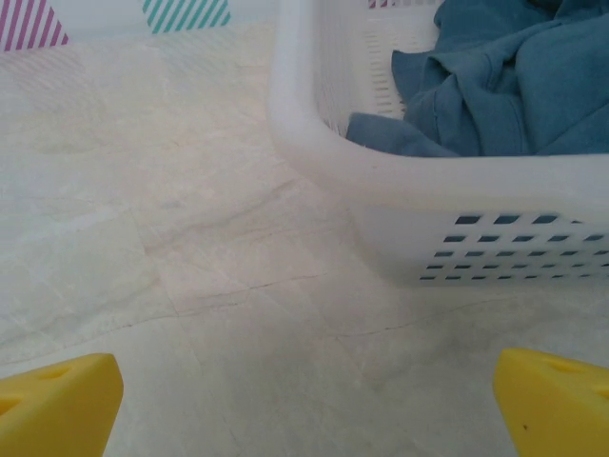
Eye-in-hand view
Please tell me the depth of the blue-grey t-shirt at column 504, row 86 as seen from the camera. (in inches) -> About 8.1 inches
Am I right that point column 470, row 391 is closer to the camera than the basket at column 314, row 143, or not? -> No
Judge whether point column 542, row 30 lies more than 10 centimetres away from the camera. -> Yes
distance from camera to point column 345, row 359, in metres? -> About 0.158 metres
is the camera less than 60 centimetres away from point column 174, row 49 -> Yes
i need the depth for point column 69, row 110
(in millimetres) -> About 306 millimetres
